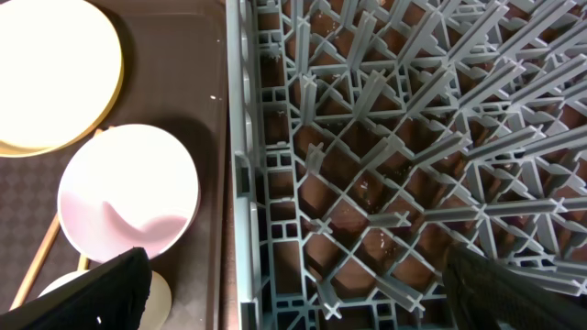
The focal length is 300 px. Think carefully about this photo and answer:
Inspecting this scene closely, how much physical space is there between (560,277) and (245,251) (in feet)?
0.897

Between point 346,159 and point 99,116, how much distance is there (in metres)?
0.253

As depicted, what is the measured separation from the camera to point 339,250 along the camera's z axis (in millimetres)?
277

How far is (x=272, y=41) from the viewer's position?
322 millimetres

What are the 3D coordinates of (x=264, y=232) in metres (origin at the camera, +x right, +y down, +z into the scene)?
(-0.024, 0.063, 0.274)

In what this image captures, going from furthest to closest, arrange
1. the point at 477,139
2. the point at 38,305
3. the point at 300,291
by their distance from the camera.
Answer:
the point at 477,139 > the point at 300,291 > the point at 38,305

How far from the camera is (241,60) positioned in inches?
8.44

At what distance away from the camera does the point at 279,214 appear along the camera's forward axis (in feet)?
0.919

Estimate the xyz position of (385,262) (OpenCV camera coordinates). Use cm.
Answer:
(8.8, 9.2, 27.5)

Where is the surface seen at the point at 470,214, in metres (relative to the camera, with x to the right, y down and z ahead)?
(0.162, 0.045, 0.266)

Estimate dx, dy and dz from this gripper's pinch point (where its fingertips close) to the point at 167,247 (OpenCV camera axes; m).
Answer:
(-0.099, 0.032, 0.144)

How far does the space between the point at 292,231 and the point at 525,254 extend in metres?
0.214

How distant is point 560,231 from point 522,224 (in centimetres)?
3.8

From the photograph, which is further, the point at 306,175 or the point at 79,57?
the point at 79,57

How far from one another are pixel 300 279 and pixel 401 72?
0.756ft

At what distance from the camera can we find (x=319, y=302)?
0.243m

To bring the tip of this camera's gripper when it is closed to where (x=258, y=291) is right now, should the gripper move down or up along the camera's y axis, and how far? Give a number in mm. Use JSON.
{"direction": "down", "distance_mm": 49}

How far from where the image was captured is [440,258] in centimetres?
27.4

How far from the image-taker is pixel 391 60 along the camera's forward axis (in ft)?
1.014

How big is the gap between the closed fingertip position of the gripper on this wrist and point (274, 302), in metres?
0.189

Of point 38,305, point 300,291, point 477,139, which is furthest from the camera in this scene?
point 477,139

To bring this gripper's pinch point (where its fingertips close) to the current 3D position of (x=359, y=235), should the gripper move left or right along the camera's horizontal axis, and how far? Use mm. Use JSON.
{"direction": "right", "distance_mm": 64}

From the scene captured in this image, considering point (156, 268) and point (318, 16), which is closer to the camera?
point (156, 268)

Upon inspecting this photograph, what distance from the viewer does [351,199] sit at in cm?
28.0

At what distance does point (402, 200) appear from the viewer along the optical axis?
0.286 m

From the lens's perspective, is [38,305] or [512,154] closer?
[38,305]

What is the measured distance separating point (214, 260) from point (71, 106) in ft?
0.732
